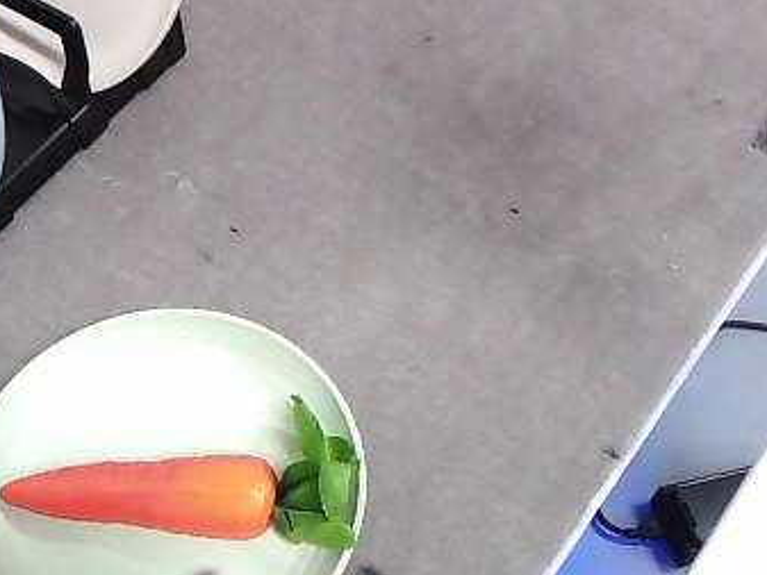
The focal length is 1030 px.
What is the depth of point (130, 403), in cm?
55.8
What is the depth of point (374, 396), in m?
0.56
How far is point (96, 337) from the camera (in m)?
0.56
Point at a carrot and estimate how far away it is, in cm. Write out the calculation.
Pixel: (208, 494)
Endpoints: (1, 496), (274, 496)
Span in pixels = 274 - 1 = 273 px
True span ≈ 14.0 cm
Distance = focal length * true span / span in pixels = 1030 * 14.0 / 273 = 52.8 cm
